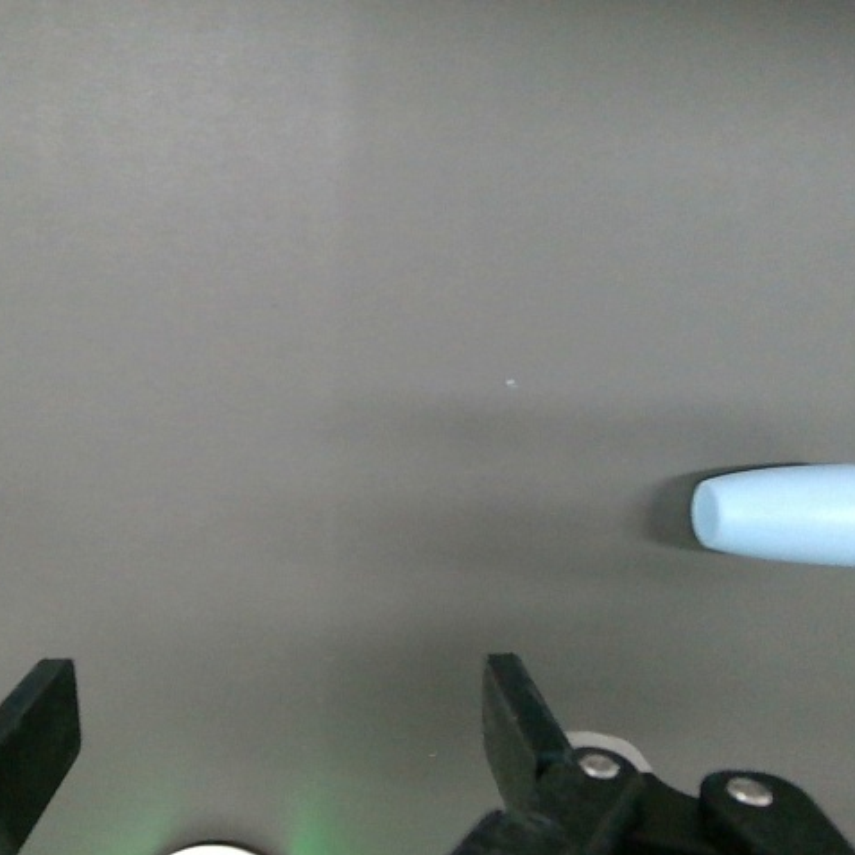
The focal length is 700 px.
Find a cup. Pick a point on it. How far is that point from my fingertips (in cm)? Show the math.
Where the fingertips would meet: at (282, 700), depth: about 16.4 cm
Cup: at (791, 513), depth: about 50.8 cm
Forward = object depth - fingertip depth = 50.8 - 16.4 = 34.4 cm
Right of the fingertips: about 35.3 cm
Down from the fingertips: about -0.6 cm
Distance = sqrt(forward^2 + right^2 + down^2) = sqrt(34.4^2 + 35.3^2 + (-0.6)^2) = 49.3 cm
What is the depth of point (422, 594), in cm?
58.9
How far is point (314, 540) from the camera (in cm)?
57.6
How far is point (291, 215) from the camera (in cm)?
50.3
